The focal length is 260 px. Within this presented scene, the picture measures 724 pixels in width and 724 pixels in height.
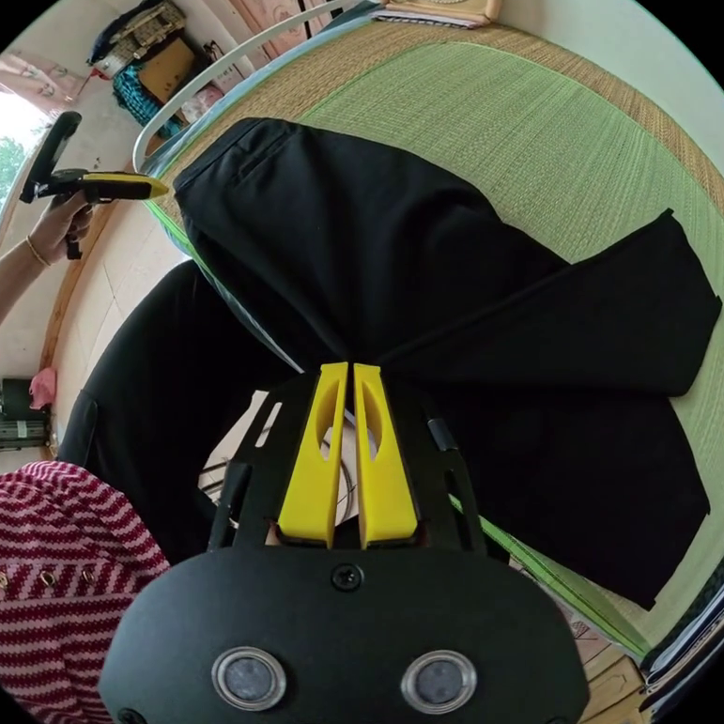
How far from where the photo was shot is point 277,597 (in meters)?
0.04

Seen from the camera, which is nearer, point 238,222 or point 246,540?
point 246,540

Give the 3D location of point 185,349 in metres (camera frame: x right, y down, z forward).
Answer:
(-0.236, -0.019, 0.306)

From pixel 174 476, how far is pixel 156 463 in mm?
33

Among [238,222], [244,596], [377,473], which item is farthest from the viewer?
[238,222]

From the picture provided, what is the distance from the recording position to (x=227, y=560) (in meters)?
0.04

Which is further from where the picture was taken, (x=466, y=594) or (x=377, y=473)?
(x=377, y=473)

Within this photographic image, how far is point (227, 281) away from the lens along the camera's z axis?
236 millimetres

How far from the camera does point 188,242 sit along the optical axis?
0.847 ft

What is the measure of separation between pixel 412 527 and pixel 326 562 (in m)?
0.03

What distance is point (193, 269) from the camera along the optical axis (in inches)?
12.77

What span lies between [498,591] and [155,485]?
363 millimetres

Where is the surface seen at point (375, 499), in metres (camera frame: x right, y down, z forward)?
(0.004, 0.037, 0.066)

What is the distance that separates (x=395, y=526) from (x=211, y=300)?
1.235 ft

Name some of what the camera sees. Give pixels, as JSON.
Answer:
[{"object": "black pants", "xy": [420, 273]}]

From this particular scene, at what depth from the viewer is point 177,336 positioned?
298mm

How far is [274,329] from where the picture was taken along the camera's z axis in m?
0.22

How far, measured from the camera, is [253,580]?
0.04m
